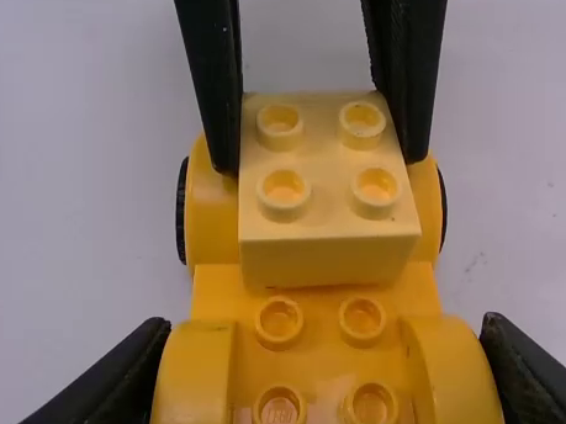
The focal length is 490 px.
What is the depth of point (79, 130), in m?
0.151
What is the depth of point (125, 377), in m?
0.068
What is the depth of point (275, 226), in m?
0.086
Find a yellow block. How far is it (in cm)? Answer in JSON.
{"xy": [326, 205], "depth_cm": 8.9}
